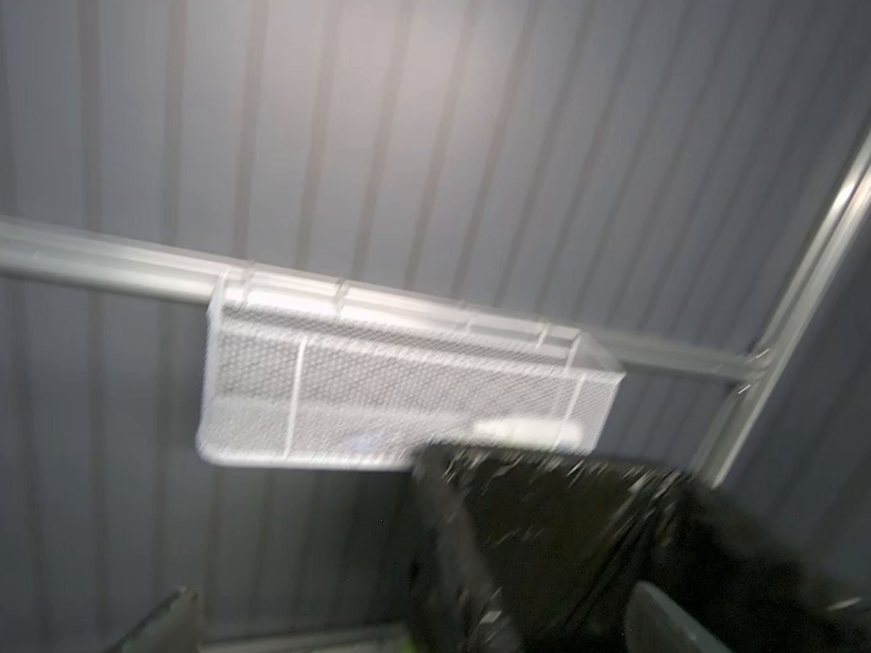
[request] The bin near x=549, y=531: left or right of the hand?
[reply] Right
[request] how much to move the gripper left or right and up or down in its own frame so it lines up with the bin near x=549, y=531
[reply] Right by 14.0 centimetres / down by 24.0 centimetres
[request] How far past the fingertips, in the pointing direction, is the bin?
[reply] 24.9 centimetres
